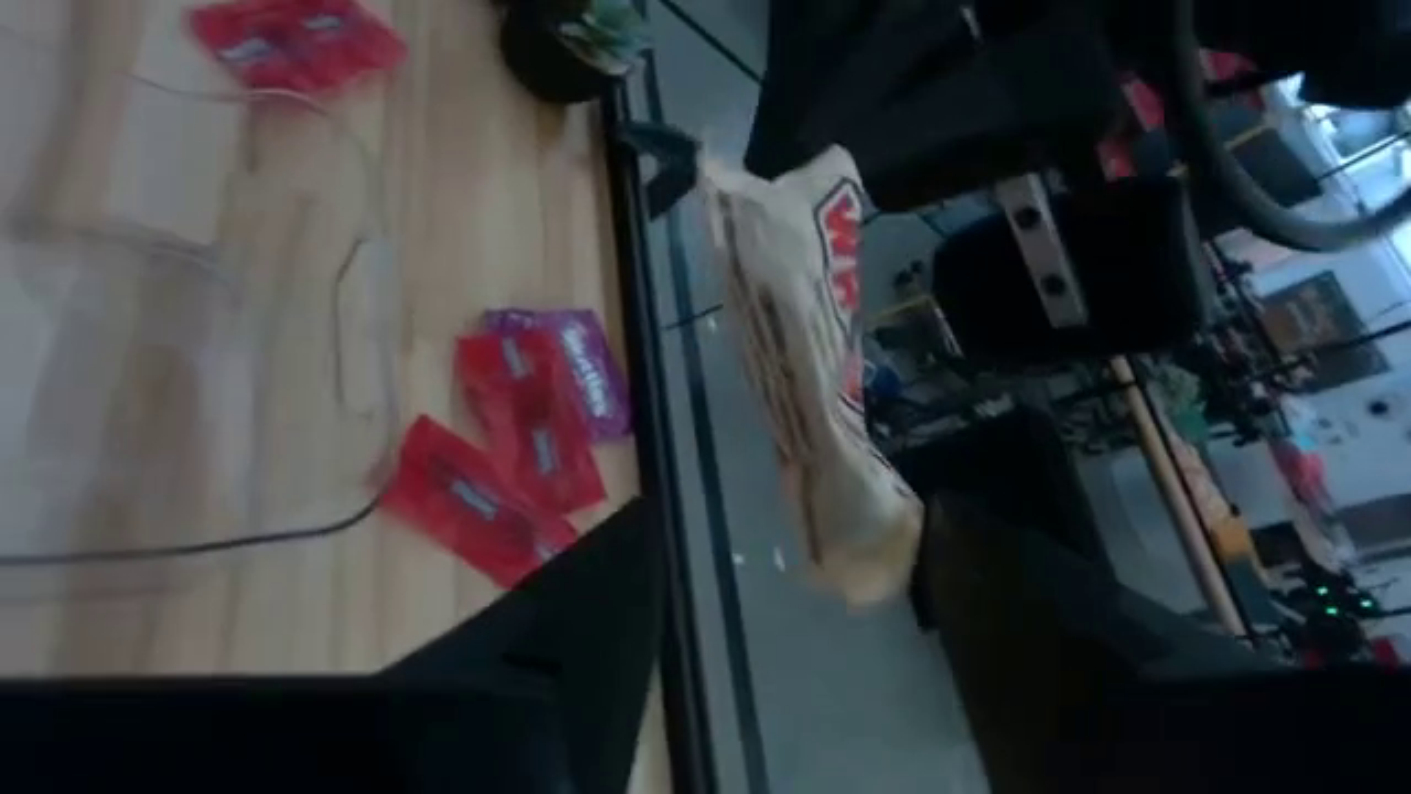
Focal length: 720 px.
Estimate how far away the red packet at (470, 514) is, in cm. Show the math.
Physical size ≈ 4.6 cm
Opposite edges: (449, 548), (497, 475)
Size in the image = sqrt((497 - 449)^2 + (548 - 475)^2) = 87 px
Depth = focal length * physical size / size in the image = 720 * 4.6 / 87 = 38.1 cm
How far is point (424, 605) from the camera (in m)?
0.34
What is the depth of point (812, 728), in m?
1.80
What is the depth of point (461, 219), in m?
0.45
